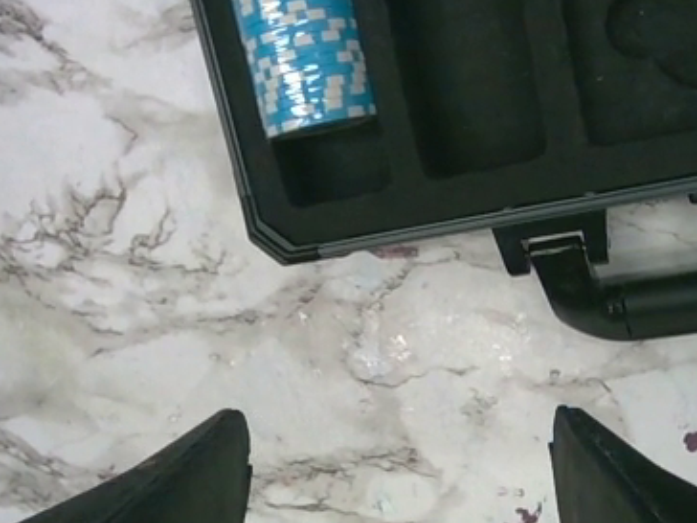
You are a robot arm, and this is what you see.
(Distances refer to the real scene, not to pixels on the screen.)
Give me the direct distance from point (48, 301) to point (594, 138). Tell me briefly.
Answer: 11 inches or so.
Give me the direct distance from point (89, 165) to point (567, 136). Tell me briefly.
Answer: 9 inches or so.
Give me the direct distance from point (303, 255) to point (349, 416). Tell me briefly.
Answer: 4 inches or so.
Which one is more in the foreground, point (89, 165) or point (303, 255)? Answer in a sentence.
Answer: The closer one is point (303, 255).
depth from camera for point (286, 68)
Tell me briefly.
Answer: Around 9 inches.
